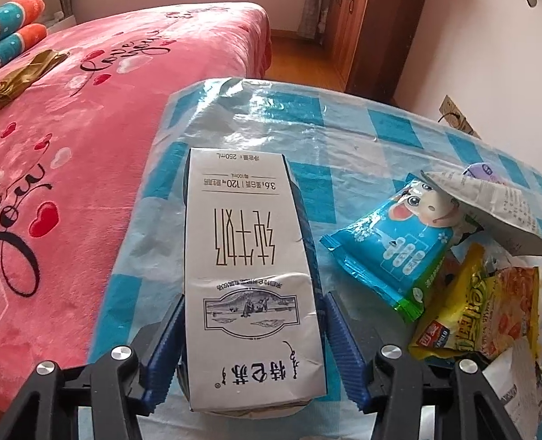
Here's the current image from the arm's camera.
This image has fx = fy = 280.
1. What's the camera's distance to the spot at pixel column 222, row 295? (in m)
0.102m
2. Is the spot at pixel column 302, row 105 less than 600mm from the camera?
yes
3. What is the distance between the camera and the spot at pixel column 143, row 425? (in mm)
96mm
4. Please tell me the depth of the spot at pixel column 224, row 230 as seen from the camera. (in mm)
119mm
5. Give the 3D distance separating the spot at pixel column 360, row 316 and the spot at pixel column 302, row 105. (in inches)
8.2in
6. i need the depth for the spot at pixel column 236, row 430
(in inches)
4.1in
